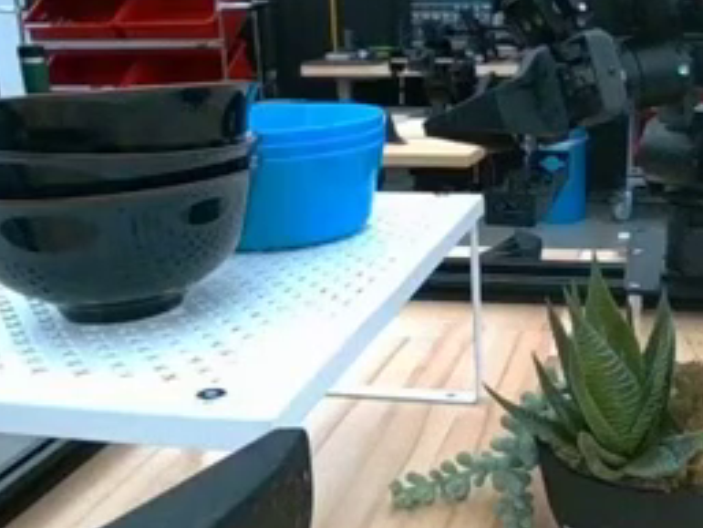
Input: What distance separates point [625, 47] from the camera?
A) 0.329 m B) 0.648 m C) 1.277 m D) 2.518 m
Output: B
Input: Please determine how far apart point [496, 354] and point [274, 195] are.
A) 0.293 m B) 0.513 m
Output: A
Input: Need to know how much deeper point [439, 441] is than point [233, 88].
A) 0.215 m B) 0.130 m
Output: A
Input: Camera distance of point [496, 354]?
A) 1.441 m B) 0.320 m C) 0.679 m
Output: C
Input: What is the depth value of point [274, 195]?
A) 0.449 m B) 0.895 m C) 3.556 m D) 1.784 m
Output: A
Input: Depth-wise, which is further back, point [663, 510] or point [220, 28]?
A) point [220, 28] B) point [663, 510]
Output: A
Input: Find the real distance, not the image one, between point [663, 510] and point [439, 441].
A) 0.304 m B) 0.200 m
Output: B
